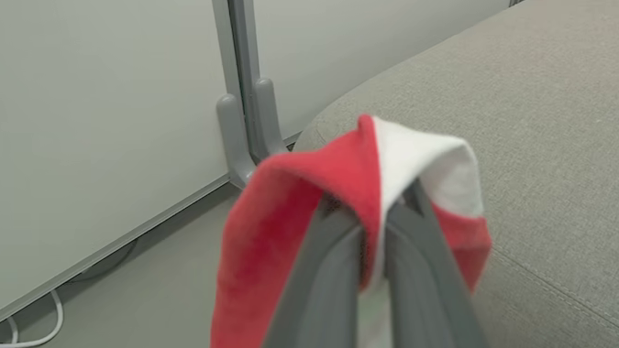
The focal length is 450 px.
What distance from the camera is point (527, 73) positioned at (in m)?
0.542

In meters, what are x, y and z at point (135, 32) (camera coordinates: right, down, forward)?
(-0.233, -0.193, 0.630)

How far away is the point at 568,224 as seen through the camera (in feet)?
1.217

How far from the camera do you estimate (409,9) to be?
1.017 metres

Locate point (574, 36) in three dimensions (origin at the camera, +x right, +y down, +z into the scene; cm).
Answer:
(41.2, -21.2, 62.3)

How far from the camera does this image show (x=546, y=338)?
35.5 centimetres

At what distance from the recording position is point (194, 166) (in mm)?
818

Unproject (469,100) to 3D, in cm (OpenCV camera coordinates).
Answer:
(19.3, -8.8, 51.2)

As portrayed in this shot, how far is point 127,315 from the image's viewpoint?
2.517 feet

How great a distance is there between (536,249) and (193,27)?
560 mm

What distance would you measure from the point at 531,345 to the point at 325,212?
36.2cm

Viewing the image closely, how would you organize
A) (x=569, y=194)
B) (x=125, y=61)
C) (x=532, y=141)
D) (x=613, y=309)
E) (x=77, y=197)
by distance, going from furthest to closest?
(x=77, y=197), (x=125, y=61), (x=532, y=141), (x=569, y=194), (x=613, y=309)

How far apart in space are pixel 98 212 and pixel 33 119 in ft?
0.589

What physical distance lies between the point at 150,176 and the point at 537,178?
586mm

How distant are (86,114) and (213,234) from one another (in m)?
0.328

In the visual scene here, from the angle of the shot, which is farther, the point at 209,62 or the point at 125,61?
the point at 209,62

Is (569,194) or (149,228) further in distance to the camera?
(149,228)

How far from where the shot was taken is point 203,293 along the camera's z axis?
78.6cm

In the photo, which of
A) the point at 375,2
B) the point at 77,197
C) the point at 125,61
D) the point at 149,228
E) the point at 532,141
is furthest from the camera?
the point at 375,2

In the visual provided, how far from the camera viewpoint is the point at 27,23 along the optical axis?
1.773ft

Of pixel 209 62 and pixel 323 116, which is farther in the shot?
pixel 209 62

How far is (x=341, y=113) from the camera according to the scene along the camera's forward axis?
555 millimetres

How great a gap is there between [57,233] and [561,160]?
67.0cm
